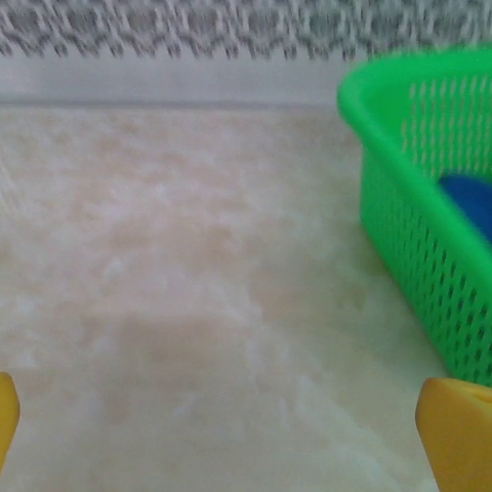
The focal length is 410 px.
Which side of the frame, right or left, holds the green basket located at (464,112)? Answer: right
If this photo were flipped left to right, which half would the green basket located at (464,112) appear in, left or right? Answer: left
